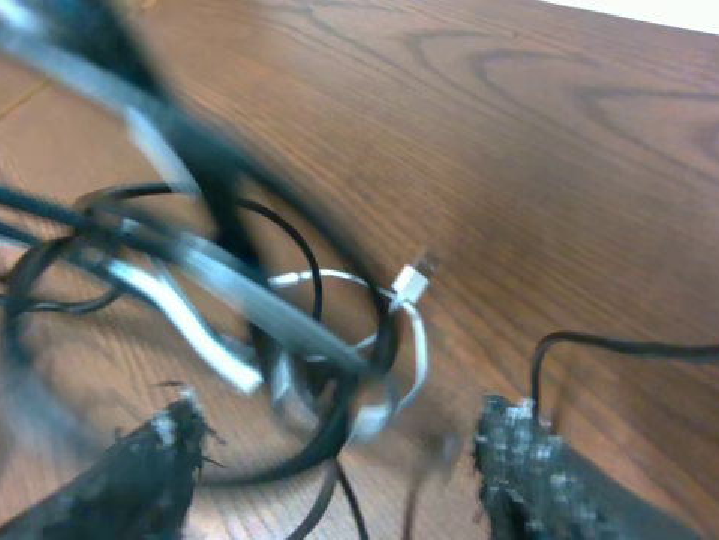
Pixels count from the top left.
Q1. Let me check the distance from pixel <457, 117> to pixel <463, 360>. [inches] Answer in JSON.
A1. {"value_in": 9.1}

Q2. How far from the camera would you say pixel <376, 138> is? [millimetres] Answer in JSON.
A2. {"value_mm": 454}

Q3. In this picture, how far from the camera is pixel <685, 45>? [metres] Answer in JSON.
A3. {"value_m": 0.411}

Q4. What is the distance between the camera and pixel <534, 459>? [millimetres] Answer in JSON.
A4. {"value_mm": 72}

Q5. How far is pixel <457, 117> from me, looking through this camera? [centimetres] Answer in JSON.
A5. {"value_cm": 44.0}

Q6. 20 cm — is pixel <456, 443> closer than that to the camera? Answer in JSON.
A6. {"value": false}

